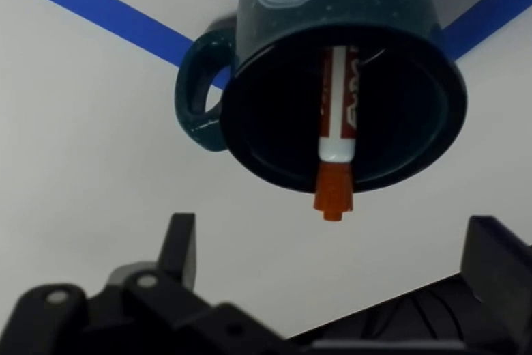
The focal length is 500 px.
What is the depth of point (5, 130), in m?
0.384
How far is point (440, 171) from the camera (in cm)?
39.4
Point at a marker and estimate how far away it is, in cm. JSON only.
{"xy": [340, 85], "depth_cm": 22.7}
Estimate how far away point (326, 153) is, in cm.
23.5
